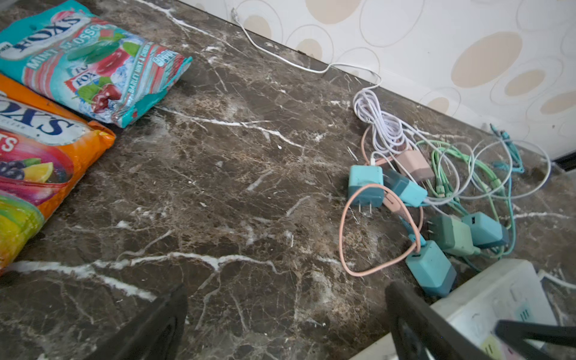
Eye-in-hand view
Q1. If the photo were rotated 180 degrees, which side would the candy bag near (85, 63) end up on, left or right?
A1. right

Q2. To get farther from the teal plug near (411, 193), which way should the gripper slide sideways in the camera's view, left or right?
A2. left

